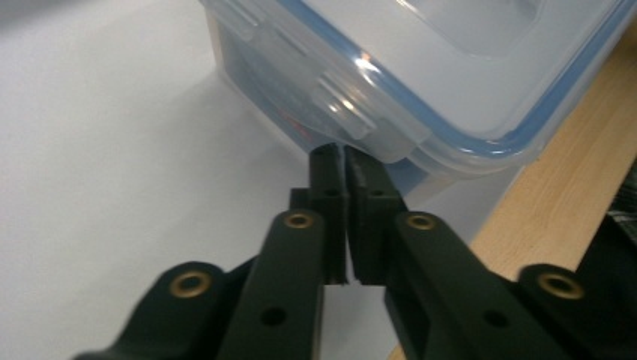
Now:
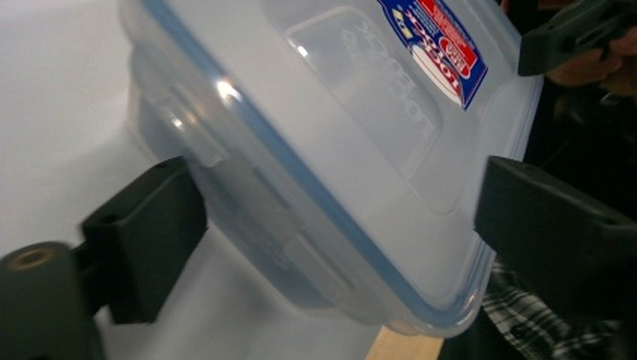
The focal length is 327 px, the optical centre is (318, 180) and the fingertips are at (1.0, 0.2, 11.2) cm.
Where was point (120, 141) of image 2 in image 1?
[212, 80]
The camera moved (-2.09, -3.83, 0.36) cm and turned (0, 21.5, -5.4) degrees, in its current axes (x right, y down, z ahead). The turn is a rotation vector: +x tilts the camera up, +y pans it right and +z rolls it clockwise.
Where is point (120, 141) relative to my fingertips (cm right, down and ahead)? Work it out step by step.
In image 1: (212, 80)
Lens distortion: small
Corrected for the turn = (212, 80) rotated by (0, -21.5, 5.4) degrees = (63, 39)
Disparity in y = 39 - 141 = -102 px
Pixels from centre = 39 - 180 = -141 px
Depth = (focal length * move down - pixels from centre * move ahead) / disparity = (327 * (-3.83) - (-141) * 0.36) / (-102) = (-1252.41 - (-50.76)) / (-102) = -1201.65 / (-102) = 11.8 cm
Right of the camera = (x - centre x) * depth / focal length = (120 - 318) * 11.8 / 327 = -7.1 cm
Down from the camera = (y - centre y) * depth / focal length = (141 - 180) * 11.8 / 327 = -1.4 cm
Offset = (right, down, depth) - fingertips = (-7.1, -1.4, 11.8) - (1.0, 0.2, 11.2) = (-8.1, -1.6, 0.6) cm
Would closing now pinch that exact spot? no
